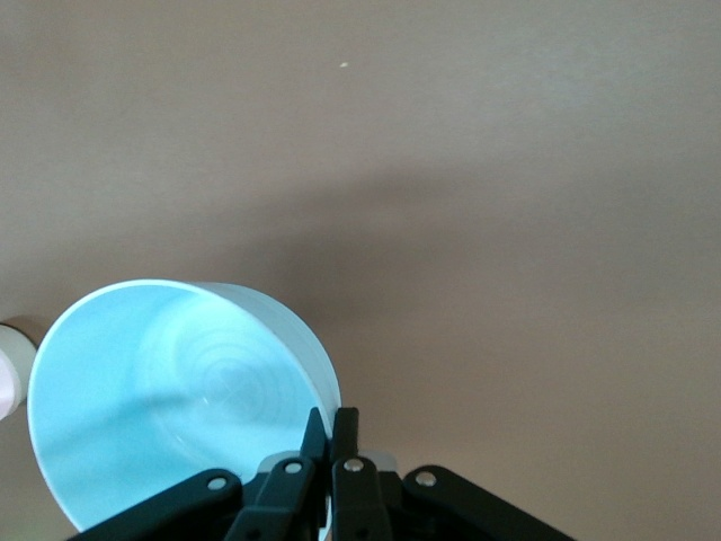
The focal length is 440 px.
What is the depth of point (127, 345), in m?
0.171
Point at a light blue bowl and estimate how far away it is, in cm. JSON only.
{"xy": [163, 380], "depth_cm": 18.3}
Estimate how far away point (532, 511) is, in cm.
47.6
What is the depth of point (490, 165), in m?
0.383
